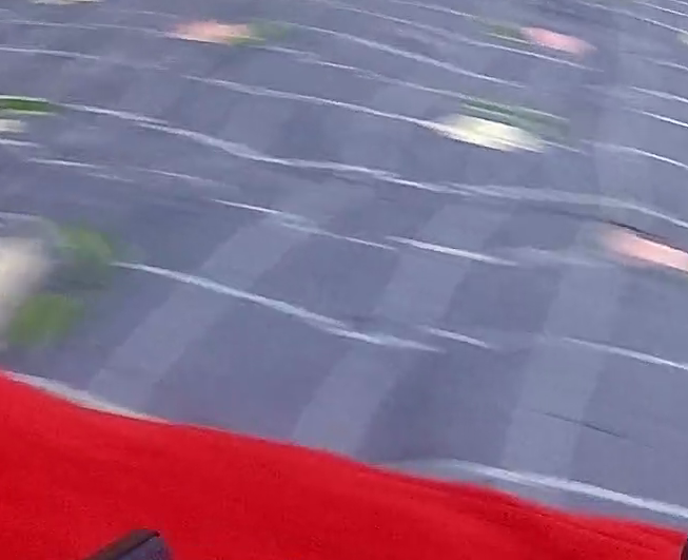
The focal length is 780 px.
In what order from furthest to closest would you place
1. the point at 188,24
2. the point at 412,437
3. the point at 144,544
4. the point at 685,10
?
1. the point at 685,10
2. the point at 188,24
3. the point at 412,437
4. the point at 144,544

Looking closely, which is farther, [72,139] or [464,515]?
[72,139]

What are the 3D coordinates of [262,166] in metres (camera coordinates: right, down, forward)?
(-0.037, -0.052, 0.358)

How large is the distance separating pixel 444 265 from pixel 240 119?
15.4cm

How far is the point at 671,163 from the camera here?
1.295ft

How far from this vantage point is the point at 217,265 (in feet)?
0.93

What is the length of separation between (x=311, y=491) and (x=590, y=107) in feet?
1.18

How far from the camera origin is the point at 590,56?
0.57 m

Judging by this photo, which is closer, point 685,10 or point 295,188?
point 295,188

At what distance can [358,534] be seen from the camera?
17.2 centimetres

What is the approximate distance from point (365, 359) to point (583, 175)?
0.17 metres

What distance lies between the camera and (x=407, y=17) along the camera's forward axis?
59.7cm

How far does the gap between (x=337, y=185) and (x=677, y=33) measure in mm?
488

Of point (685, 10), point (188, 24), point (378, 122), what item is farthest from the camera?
point (685, 10)

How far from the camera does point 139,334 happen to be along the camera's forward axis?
9.73 inches

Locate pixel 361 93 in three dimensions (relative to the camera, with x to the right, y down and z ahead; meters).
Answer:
(0.009, -0.107, 0.446)

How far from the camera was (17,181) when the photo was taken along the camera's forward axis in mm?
314

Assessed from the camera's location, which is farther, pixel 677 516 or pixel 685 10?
pixel 685 10

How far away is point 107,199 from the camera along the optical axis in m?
0.31

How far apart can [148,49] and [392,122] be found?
0.554 feet

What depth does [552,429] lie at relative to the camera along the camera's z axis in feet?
0.71

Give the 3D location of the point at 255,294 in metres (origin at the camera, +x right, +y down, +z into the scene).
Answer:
(-0.031, 0.005, 0.275)

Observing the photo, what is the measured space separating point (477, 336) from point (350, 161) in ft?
0.47
